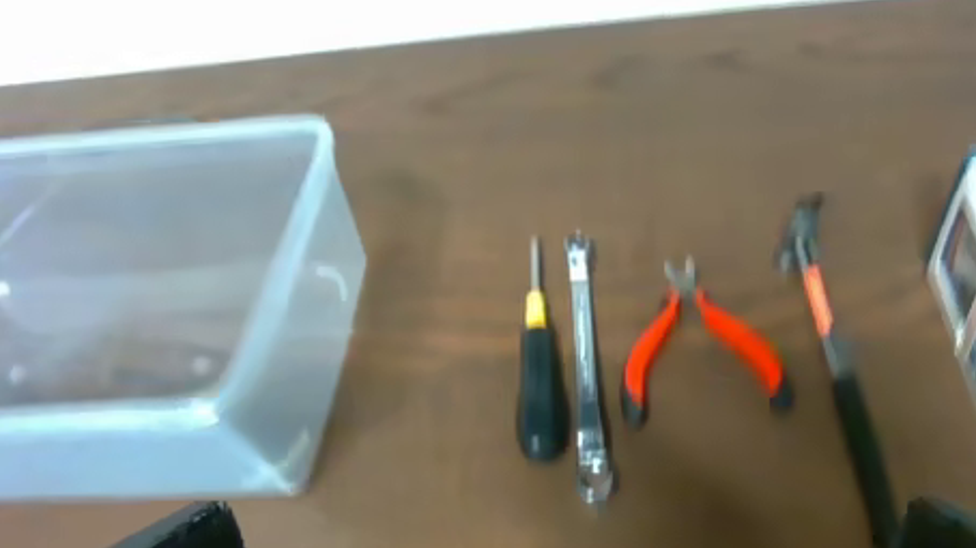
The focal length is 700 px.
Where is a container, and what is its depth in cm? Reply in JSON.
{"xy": [121, 267], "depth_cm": 45.4}
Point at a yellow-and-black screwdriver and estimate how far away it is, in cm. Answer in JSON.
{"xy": [542, 402], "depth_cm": 34.2}
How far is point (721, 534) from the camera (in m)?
0.307
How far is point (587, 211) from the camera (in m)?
0.445
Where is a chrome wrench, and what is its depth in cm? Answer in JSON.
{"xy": [594, 456], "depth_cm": 32.9}
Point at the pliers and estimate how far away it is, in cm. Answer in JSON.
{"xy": [727, 327], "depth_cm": 36.7}
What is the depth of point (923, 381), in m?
0.342
